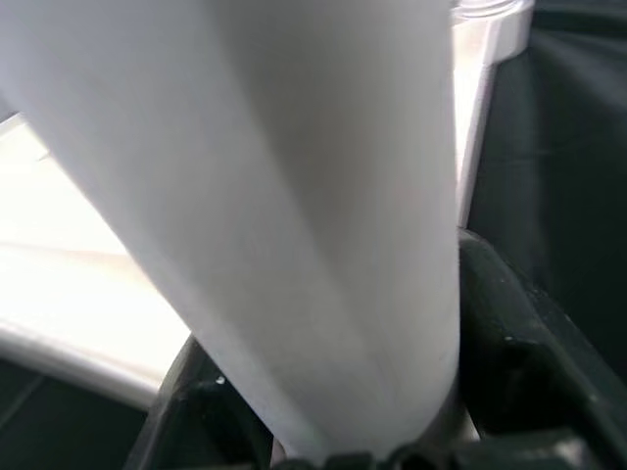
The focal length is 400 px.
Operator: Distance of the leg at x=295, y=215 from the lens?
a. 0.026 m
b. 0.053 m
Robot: b. 0.053 m
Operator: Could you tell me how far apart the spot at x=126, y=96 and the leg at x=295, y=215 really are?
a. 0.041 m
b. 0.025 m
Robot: b. 0.025 m
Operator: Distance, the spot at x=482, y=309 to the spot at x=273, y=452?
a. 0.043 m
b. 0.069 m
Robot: a. 0.043 m
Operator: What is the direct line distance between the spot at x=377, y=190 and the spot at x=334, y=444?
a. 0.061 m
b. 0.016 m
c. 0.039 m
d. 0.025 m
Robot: c. 0.039 m
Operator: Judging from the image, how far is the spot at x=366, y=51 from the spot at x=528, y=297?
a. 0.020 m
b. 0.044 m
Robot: b. 0.044 m
